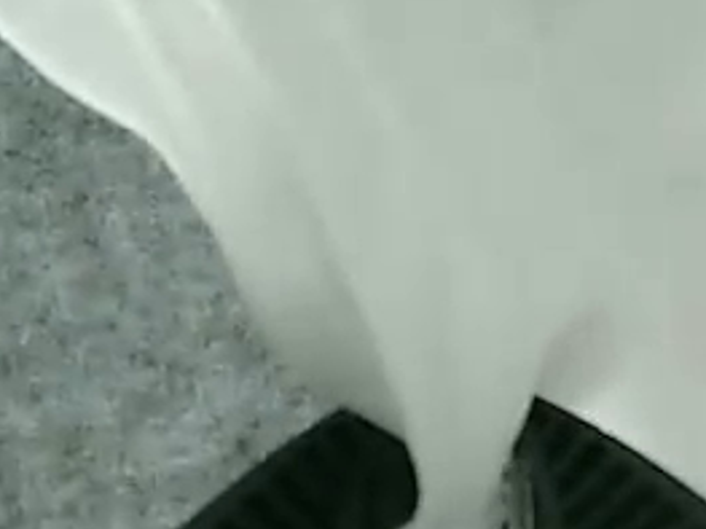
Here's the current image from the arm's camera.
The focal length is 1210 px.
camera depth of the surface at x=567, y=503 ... 4.4 inches
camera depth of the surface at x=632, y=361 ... 6.5 inches
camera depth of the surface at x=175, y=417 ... 7.9 inches
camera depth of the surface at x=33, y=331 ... 7.7 inches
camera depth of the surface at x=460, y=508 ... 5.1 inches
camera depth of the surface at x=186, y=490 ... 8.1 inches
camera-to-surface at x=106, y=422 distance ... 8.0 inches
